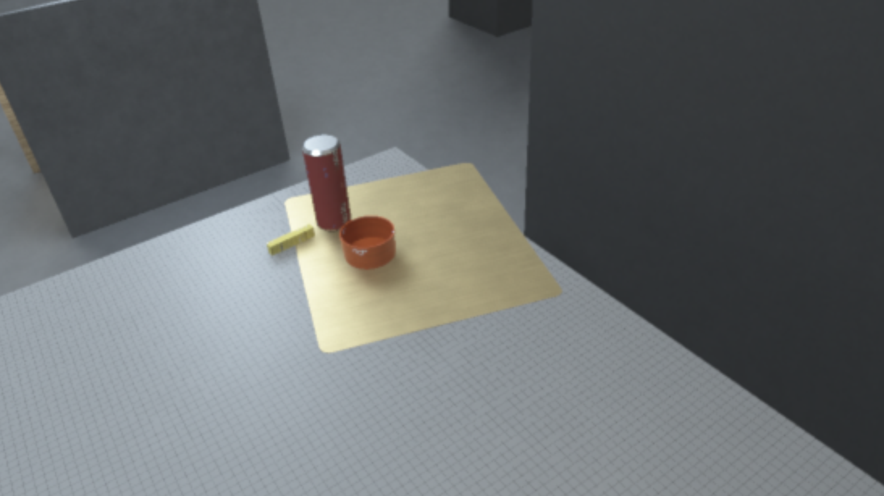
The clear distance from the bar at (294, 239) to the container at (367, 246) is 5.8 centimeters.
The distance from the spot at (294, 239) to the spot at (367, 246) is 10.5 centimeters.
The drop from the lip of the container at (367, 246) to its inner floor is 3.6 centimeters.
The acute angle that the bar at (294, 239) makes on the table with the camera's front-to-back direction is 53°.
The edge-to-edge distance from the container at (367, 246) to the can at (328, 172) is 3.4 centimeters.
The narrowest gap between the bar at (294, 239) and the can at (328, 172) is 1.2 centimeters.
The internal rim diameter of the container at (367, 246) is 7.2 centimeters.
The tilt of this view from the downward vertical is 53°.
